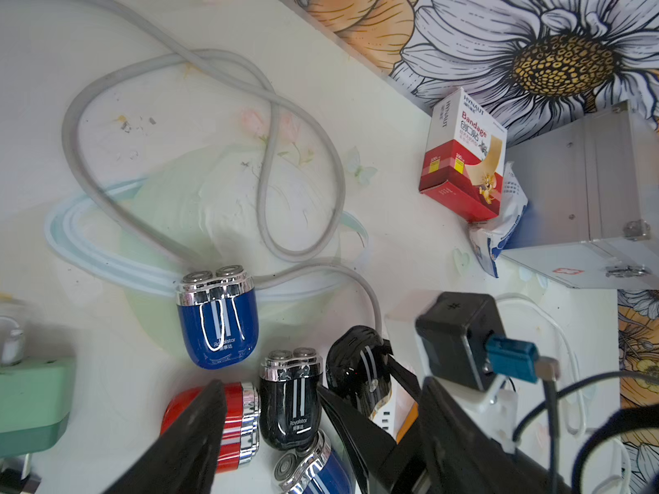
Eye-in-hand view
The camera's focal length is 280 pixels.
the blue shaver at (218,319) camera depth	20 centimeters
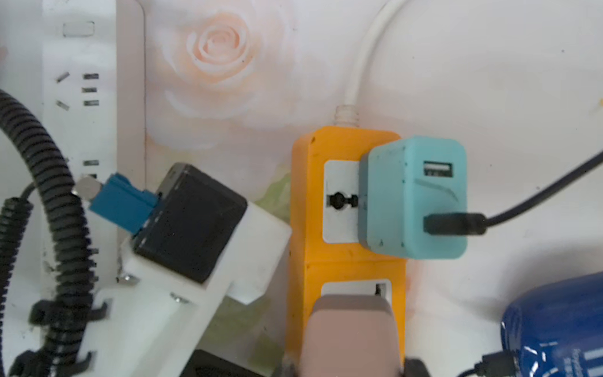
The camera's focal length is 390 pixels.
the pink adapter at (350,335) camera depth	9 centimeters
